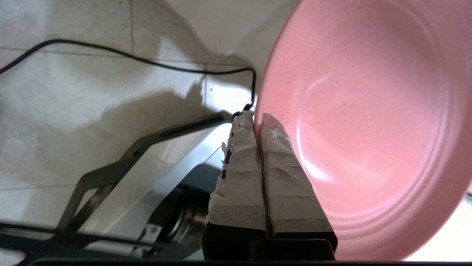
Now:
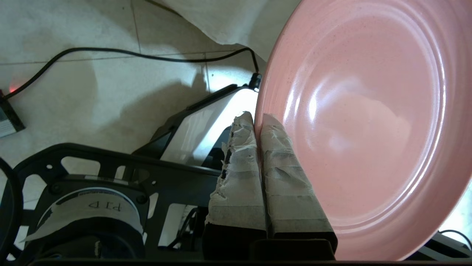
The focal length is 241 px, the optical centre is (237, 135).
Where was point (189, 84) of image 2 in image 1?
[183, 96]
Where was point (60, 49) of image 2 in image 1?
[44, 38]
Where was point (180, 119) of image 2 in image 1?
[146, 146]
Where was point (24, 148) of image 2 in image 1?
out of view
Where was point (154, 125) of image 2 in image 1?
[136, 133]
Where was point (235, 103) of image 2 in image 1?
[214, 138]
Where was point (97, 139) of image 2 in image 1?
[72, 138]
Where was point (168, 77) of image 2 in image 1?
[160, 85]
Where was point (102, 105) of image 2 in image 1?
[82, 104]
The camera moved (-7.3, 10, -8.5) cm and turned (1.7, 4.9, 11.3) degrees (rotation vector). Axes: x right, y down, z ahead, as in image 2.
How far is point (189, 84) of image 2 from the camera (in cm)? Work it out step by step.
Match in image 1: (183, 96)
Lens distortion: small
With the camera's turn undone = (183, 96) rotated by (-1.7, -4.9, -11.3) degrees = (155, 116)
Disparity in x = 155 - 189 = -34 px
Pixels from centre = 155 - 237 = -82 px
Depth = (focal length * move right - pixels from centre * move ahead) / disparity = (241 * (-7.3) - (-82) * (-8.5)) / (-34) = (-1759.3 - 697) / (-34) = -2456.3 / (-34) = 72.2 cm
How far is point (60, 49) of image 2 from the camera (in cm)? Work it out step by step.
Match in image 1: (44, 38)
Lens distortion: small
With the camera's turn undone = (44, 38) rotated by (-1.7, -4.9, -11.3) degrees = (-6, 83)
Disparity in x = -6 - 60 = -66 px
Pixels from centre = -6 - 237 = -243 px
Depth = (focal length * move right - pixels from centre * move ahead) / disparity = (241 * (-7.3) - (-243) * (-8.5)) / (-66) = (-1759.3 - 2065.5) / (-66) = -3824.8 / (-66) = 58.0 cm
